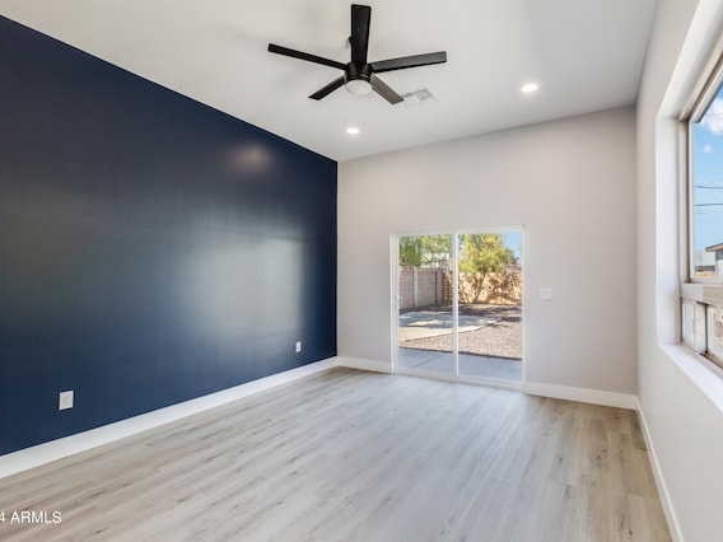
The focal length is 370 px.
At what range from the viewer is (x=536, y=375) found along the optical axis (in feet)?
13.9

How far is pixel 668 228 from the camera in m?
2.29

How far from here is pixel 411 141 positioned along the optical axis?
4.98 m

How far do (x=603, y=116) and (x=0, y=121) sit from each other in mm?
5302

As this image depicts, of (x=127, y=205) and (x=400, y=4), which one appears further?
(x=127, y=205)

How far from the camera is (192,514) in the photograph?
220 cm

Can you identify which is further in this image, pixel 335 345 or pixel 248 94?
pixel 335 345

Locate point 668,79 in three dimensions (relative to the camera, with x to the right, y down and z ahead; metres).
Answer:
(1.66, -1.04, 1.94)

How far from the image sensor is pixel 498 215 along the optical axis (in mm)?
4524

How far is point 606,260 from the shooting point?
152 inches

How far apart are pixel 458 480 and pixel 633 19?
3.40 meters

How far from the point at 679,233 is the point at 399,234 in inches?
137

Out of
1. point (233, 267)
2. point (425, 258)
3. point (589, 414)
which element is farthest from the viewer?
point (425, 258)

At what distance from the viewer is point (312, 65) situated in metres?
3.22

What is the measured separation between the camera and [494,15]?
8.36 feet

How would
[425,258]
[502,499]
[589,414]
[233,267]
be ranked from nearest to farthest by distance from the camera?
1. [502,499]
2. [589,414]
3. [233,267]
4. [425,258]

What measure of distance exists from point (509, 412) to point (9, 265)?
4.34 metres

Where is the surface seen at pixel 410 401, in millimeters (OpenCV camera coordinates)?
(552, 1451, 4107)

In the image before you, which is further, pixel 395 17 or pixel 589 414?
pixel 589 414

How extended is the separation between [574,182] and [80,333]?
16.2 ft

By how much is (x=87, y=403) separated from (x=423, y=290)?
3882 mm

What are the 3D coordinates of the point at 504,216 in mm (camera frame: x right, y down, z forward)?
(1764, -663, 4482)

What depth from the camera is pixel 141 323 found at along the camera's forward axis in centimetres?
343
